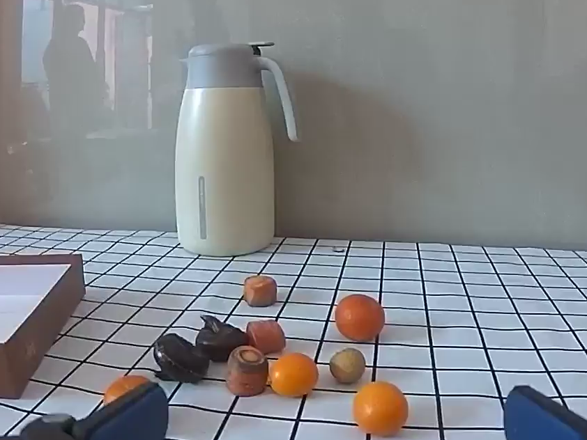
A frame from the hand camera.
Q: distance between the orange at (379,404) and the cream thermos jug at (224,137) in inches? Reply in plain English.

Just about 16.9 in.

How far into the scene is the cream thermos jug at (224,137), counting from the camera in inches? Reply in plain English.

It's 24.5 in away.

Does the orange at (379,404) have a width larger than 3 in?

nope

For this image, determine the depth of the orange at (379,404). Use inches. Reply in plain English.

Its depth is about 12.3 in.

